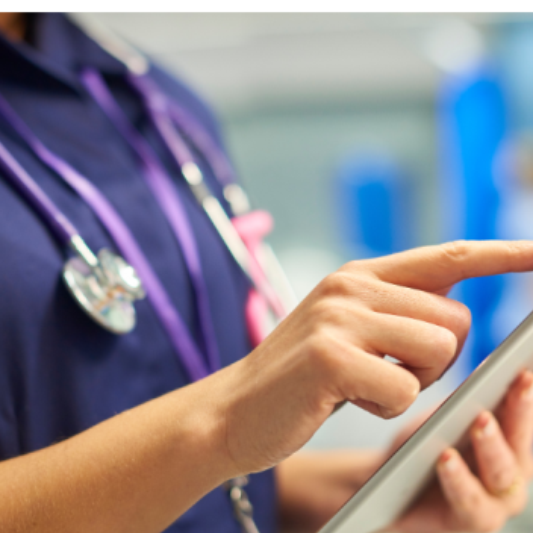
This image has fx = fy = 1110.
- Of the stethoscope chest piece and the digital tablet at (520, 353), which lies nearer to the camera?
- the digital tablet
